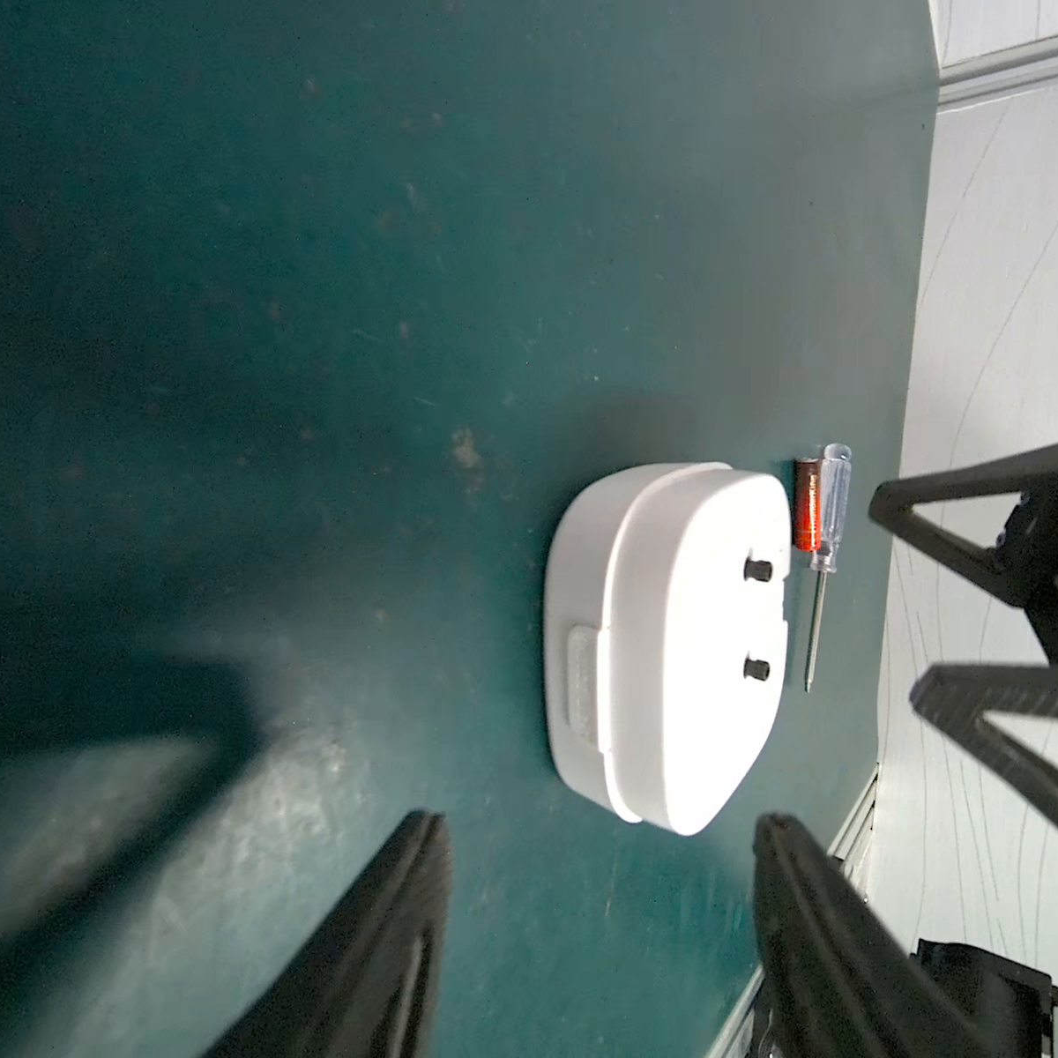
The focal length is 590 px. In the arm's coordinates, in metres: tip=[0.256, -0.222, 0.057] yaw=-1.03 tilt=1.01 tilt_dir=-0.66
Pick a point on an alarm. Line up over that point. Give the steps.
Alarm: pixel (670, 642)
Going straight down, the gripper lands at: (412, 757)
Offset right in the image ~ 0.046 m
Offset up in the image ~ 0.015 m
Image right, in the arm's axes = (cos(yaw), sin(yaw)) = (cos(-1.03), sin(-1.03)) = (0.515, -0.857)
Image up, in the arm's axes = (-sin(yaw), cos(yaw)) = (0.857, 0.515)
Move = offset right * image right + offset up * image up = 0.046 * (0.515, -0.857) + 0.015 * (0.857, 0.515) = (0.037, -0.032) m
Goal = tip + move = (0.256, -0.222) + (0.037, -0.032) = (0.293, -0.254) m
Distance to move = sqrt(0.037**2 + (-0.032)**2) = 0.049 m
Lined up already (within 0.02 m)? 0.049 >= 0.02, so no
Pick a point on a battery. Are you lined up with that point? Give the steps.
Battery: pixel (809, 507)
Going straight down, the gripper lands at: (412, 757)
Offset right in the image ~ 0.256 m
Offset up in the image ~ 0.018 m
Image right, in the arm's axes = (cos(yaw), sin(yaw)) = (cos(-1.03), sin(-1.03)) = (0.515, -0.857)
Image up, in the arm's axes = (-sin(yaw), cos(yaw)) = (0.857, 0.515)
Move = offset right * image right + offset up * image up = 0.256 * (0.515, -0.857) + 0.018 * (0.857, 0.515) = (0.147, -0.210) m
Goal = tip + move = (0.256, -0.222) + (0.147, -0.210) = (0.403, -0.432) m
Distance to move = sqrt(0.147**2 + (-0.210)**2) = 0.256 m
Lined up (within 0.02 m)? 0.256 >= 0.02, so no
